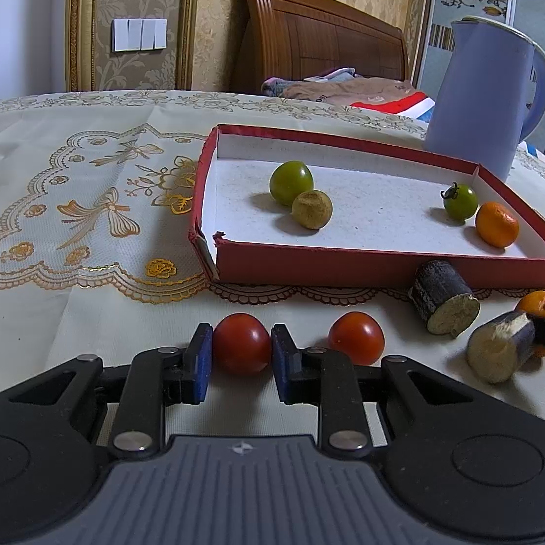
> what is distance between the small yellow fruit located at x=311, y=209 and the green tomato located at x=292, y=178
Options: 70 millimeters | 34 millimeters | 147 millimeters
34 millimeters
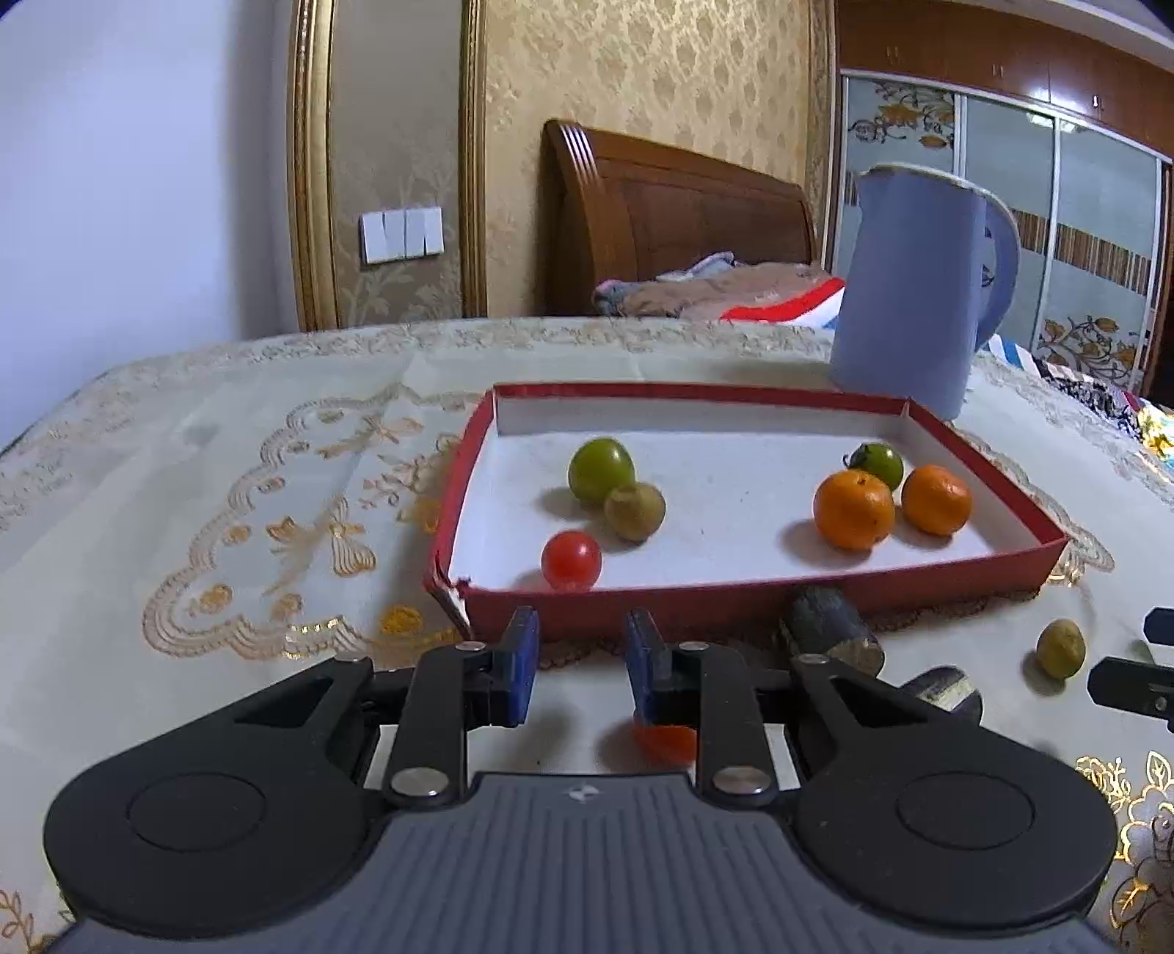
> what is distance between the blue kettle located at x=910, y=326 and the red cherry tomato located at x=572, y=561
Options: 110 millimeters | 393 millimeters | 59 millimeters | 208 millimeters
393 millimeters
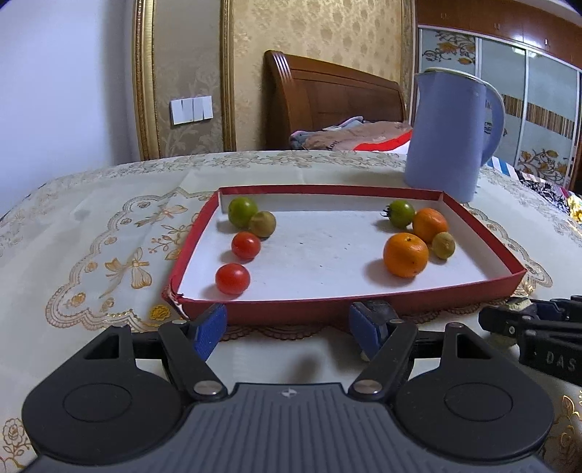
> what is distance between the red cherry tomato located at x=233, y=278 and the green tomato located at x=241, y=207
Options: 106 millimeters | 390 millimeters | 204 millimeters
106 millimeters
